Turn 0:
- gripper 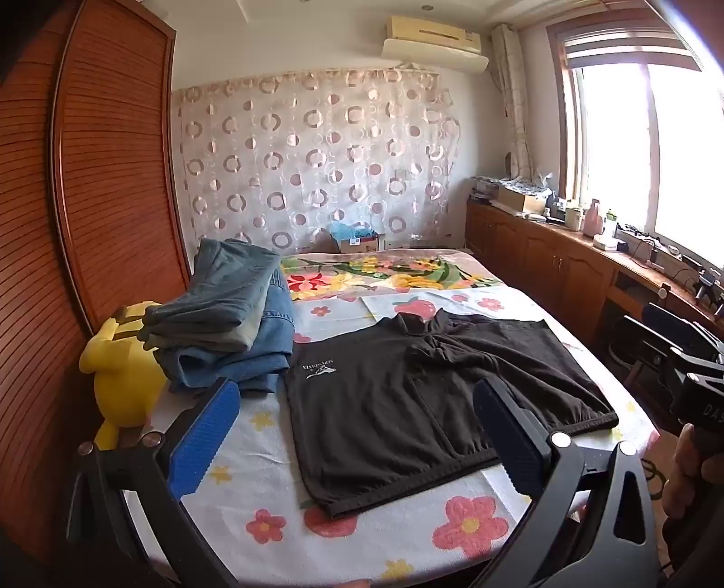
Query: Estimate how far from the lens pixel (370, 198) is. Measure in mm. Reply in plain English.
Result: About 2137 mm from the camera.
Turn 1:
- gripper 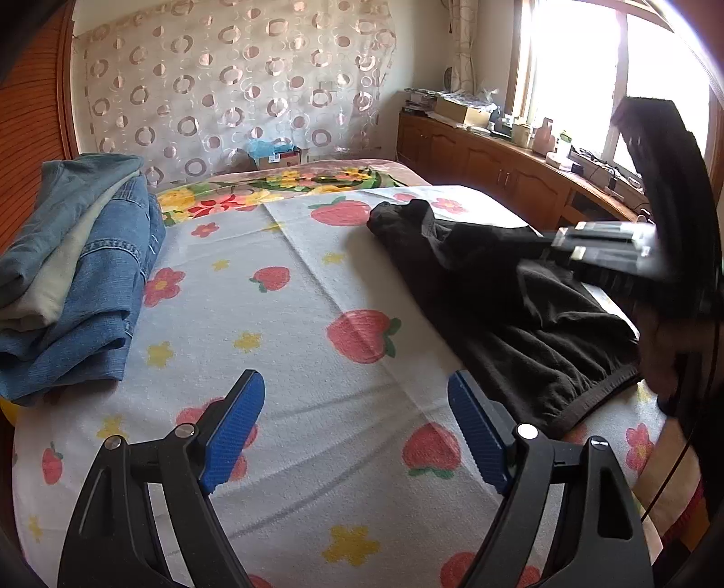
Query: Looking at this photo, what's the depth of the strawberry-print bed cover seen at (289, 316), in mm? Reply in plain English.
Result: Depth: 214 mm.
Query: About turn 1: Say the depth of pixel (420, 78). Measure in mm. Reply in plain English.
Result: About 1687 mm.
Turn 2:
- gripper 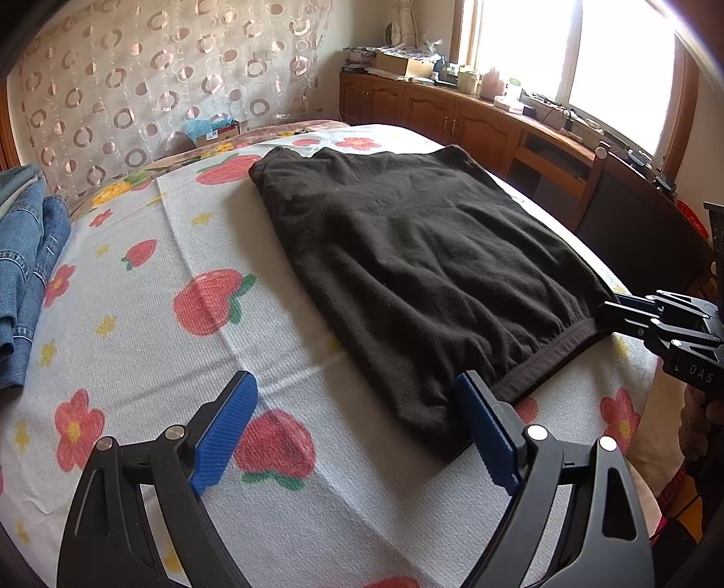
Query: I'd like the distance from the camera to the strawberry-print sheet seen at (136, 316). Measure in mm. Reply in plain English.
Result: Roughly 142 mm from the viewpoint.
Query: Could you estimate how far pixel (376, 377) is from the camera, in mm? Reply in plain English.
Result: Approximately 124 mm.
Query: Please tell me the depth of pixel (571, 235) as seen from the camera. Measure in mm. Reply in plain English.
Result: The camera is 216 mm from pixel (571, 235).
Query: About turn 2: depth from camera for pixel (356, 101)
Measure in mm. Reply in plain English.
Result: 1676 mm, roughly.
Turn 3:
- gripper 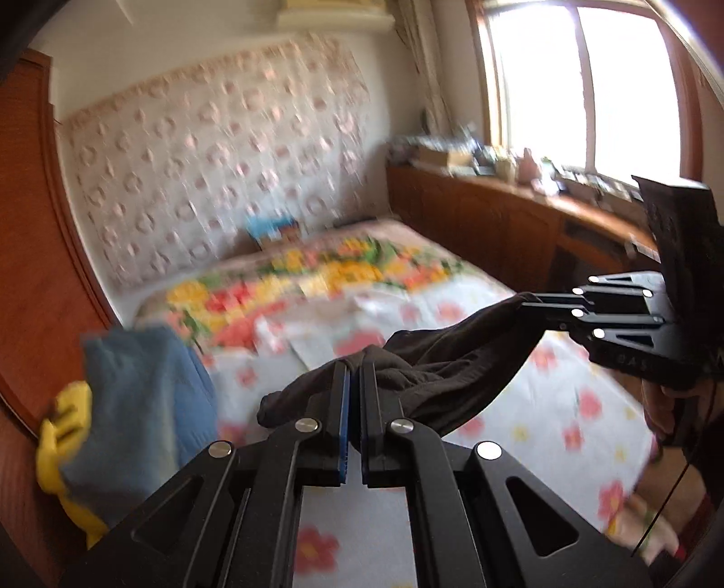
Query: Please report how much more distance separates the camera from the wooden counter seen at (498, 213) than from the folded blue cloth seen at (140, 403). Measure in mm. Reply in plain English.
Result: Close to 1181 mm.
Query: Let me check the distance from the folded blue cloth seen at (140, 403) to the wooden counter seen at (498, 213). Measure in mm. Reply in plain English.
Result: It comes to 1665 mm.
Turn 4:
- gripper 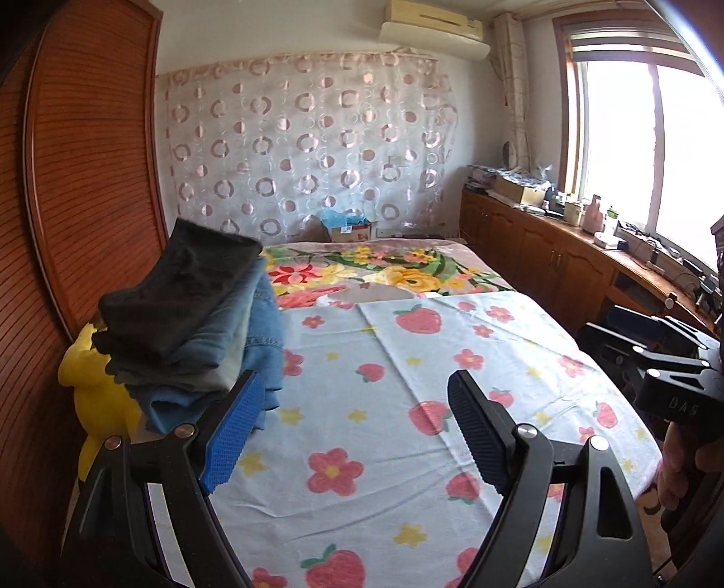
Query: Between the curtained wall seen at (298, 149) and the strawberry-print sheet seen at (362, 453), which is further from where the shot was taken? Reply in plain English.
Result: The farther one is the curtained wall.
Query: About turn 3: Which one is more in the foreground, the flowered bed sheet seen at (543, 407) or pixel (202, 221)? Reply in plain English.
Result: The flowered bed sheet seen at (543, 407), it seems.
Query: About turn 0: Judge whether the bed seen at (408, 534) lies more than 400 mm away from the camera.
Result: No.
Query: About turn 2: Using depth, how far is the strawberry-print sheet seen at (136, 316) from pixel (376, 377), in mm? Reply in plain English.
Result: approx 155 mm
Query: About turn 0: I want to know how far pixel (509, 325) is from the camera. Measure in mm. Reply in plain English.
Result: The camera is 431 mm from pixel (509, 325).
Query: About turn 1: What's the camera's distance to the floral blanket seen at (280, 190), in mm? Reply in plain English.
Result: Close to 1050 mm.
